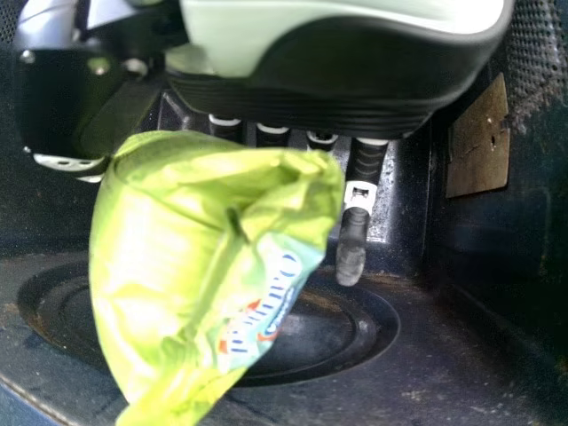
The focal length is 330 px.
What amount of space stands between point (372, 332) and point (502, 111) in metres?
0.131

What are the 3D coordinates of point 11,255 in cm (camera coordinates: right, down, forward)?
(-20.6, 4.6, 17.5)

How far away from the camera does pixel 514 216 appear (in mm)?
118

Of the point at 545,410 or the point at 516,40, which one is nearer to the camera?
the point at 545,410

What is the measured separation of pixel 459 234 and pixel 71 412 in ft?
0.716

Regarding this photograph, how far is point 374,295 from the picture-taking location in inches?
9.26

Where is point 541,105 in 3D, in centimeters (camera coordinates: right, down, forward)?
(9.1, -3.2, 9.5)

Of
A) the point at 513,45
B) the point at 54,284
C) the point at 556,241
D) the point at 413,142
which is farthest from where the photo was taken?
the point at 413,142

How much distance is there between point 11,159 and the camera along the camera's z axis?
0.182 m

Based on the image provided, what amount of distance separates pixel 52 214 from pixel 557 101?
32.8cm

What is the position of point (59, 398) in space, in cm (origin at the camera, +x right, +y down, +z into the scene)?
(-6.4, 5.6, 6.1)

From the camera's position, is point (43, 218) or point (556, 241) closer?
point (556, 241)

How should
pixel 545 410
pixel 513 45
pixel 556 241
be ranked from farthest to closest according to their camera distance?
pixel 513 45, pixel 556 241, pixel 545 410

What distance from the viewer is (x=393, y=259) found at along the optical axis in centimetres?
32.3

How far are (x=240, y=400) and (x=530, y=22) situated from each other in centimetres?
16.8

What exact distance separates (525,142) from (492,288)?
69 millimetres

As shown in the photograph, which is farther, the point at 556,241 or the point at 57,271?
the point at 57,271

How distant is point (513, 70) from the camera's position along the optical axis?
0.117 meters

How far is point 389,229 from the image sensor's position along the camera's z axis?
1.108 ft

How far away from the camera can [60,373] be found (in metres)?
0.073

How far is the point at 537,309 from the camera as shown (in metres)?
0.088

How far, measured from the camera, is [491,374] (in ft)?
0.305

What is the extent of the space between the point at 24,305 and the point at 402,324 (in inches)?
7.70
